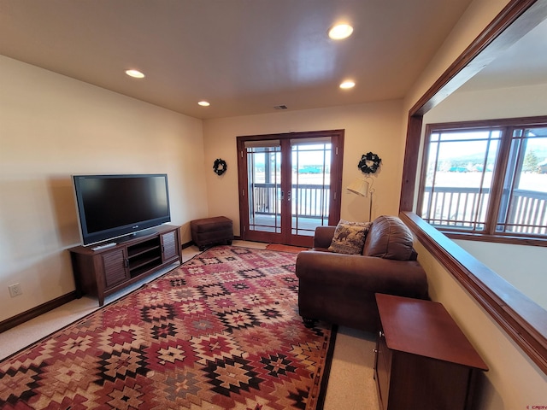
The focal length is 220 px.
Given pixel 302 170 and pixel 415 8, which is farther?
pixel 302 170

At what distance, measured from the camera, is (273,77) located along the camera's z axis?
2.35 m

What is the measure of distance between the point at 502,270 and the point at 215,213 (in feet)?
15.6

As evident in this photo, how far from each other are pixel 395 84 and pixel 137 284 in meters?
4.01

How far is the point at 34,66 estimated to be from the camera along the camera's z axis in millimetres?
2041

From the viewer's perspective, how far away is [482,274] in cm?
115

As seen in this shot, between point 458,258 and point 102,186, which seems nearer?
point 458,258

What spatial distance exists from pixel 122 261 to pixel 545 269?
206 inches

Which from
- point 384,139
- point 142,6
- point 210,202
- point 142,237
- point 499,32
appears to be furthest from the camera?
point 210,202

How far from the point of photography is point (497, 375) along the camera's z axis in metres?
0.92

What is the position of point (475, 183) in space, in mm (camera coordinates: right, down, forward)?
(3013, -325, 3211)

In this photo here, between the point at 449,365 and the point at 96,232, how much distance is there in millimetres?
3020

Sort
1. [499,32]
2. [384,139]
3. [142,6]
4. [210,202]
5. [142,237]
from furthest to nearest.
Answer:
[210,202] > [384,139] > [142,237] > [142,6] > [499,32]

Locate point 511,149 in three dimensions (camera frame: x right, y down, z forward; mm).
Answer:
(3231, -748, 2924)

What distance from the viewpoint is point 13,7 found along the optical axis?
1312mm

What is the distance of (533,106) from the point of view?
2730 mm

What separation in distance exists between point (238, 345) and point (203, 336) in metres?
0.33

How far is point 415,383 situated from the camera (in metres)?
1.03

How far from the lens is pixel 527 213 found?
294cm

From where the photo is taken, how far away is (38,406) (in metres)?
1.29

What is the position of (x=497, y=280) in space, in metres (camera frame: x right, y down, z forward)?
(1.13, 0.38, 1.09)

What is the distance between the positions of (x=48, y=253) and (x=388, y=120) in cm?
454

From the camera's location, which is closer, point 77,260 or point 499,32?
point 499,32
